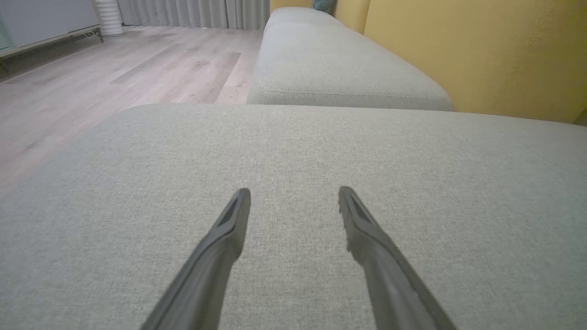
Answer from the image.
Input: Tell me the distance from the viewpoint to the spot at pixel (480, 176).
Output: Looking through the camera, the spot at pixel (480, 176) is about 0.244m away.
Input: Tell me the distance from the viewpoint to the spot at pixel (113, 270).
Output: Looking through the camera, the spot at pixel (113, 270) is about 0.157m away.
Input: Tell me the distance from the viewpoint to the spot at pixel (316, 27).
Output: Looking through the camera, the spot at pixel (316, 27) is about 1.166m away.
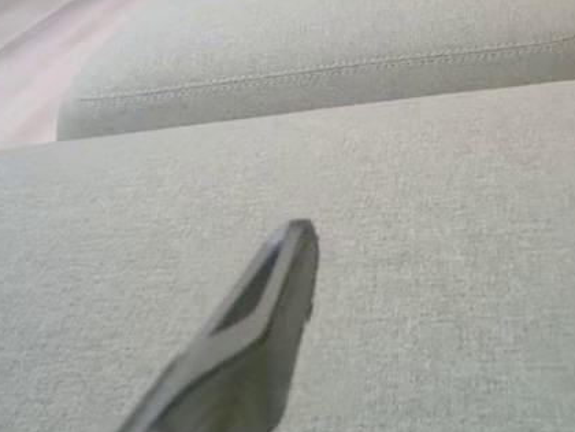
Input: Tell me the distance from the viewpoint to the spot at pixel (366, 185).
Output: Looking through the camera, the spot at pixel (366, 185) is about 0.315m away.
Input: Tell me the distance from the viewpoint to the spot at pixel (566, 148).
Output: Looking through the camera, the spot at pixel (566, 148) is about 0.299m away.
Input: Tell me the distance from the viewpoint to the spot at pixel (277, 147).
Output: Looking through the camera, the spot at pixel (277, 147) is about 0.388m away.
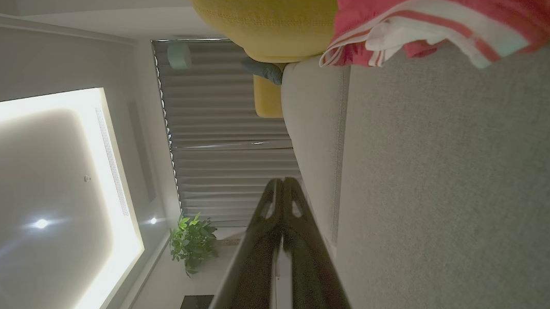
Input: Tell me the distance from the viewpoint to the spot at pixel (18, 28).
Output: Looking through the camera, the spot at pixel (18, 28) is about 1.964m away.
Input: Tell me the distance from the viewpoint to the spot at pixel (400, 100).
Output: Looking through the camera, the spot at pixel (400, 100) is about 0.220m away.
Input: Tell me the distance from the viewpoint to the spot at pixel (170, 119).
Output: Looking through the camera, the spot at pixel (170, 119) is about 3.871m away.
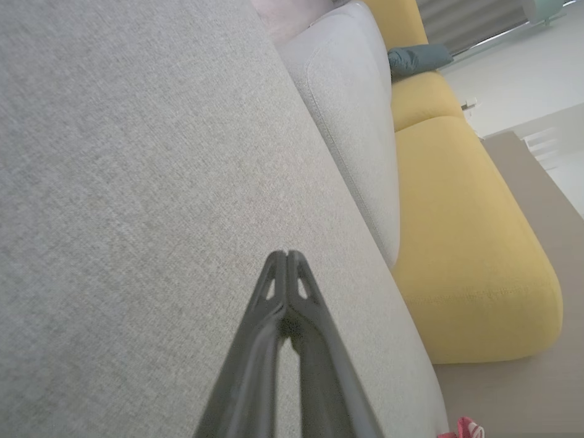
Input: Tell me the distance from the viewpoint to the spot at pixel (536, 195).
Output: Looking through the camera, the spot at pixel (536, 195) is about 1.193m away.
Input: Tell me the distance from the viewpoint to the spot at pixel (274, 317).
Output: Looking through the camera, the spot at pixel (274, 317) is about 0.073m away.
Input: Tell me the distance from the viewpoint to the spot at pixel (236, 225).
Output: Looking through the camera, the spot at pixel (236, 225) is about 0.191m away.
